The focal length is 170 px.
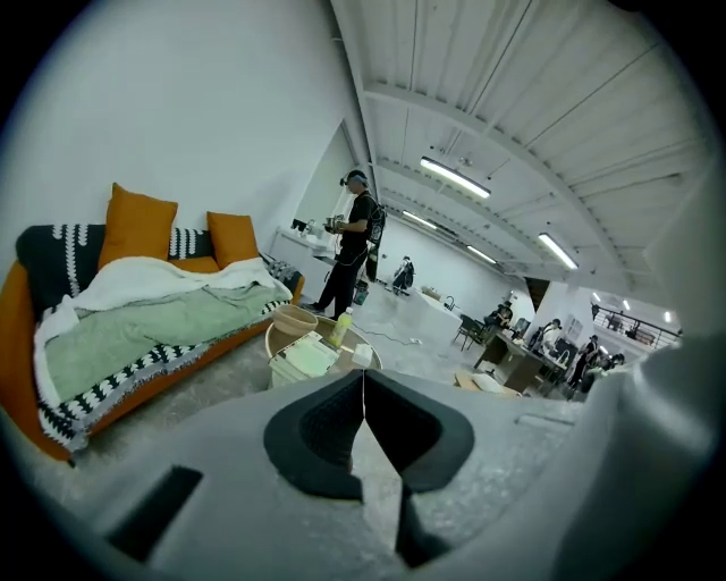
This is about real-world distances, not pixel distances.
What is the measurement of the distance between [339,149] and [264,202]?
1830mm

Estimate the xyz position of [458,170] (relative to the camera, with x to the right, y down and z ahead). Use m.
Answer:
(1.634, -1.952, 2.385)

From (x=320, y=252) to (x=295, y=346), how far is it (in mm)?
1550

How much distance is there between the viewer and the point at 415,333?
3055mm

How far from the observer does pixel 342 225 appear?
1.563 meters

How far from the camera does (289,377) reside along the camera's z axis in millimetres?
524

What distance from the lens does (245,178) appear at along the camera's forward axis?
3.440ft

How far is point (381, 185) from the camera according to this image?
446.9 centimetres

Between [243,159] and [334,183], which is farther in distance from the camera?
[334,183]

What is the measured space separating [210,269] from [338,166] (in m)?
2.690

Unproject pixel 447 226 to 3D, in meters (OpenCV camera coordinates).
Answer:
(2.372, -1.648, 4.400)

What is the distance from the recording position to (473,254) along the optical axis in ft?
14.633

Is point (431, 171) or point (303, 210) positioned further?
point (431, 171)

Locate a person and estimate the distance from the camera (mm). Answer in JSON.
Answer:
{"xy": [354, 244], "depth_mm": 1634}

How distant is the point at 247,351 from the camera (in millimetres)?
1042

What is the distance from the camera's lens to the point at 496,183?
2145mm

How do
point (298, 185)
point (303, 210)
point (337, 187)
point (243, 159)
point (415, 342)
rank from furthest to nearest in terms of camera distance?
point (337, 187) > point (415, 342) > point (303, 210) > point (298, 185) > point (243, 159)

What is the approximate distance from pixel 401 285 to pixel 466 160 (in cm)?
348.8
